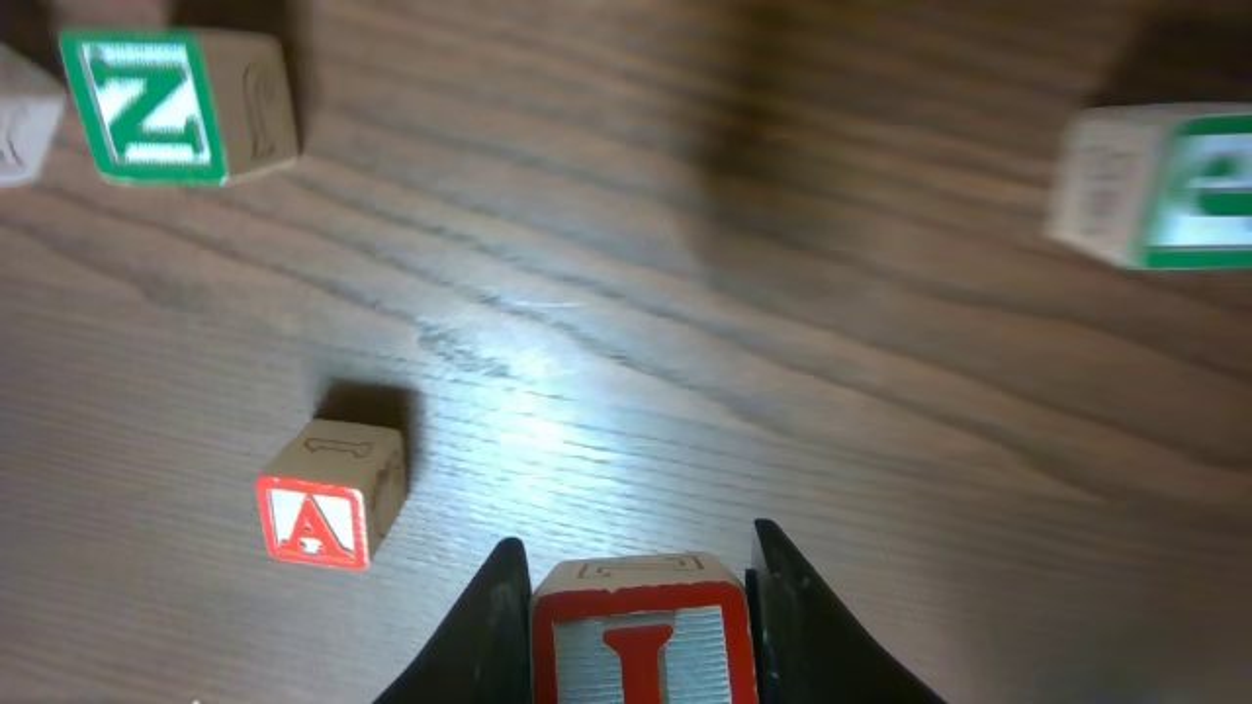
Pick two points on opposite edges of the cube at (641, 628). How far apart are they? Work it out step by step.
Actual size ≈ 2.8 cm
Edge pixels: (533, 628), (750, 628)
Size in the image = 750 - 533 = 217 px
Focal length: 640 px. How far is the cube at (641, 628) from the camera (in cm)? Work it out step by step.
Distance from the camera = focal length · actual size / size in the image = 640 · 2.8 / 217 = 8.3 cm
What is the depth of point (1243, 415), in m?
0.175
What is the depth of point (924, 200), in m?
0.157
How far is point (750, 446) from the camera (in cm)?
18.9
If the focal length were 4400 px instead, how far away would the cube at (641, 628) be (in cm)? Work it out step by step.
Distance from the camera = focal length · actual size / size in the image = 4400 · 2.8 / 217 = 56.8 cm
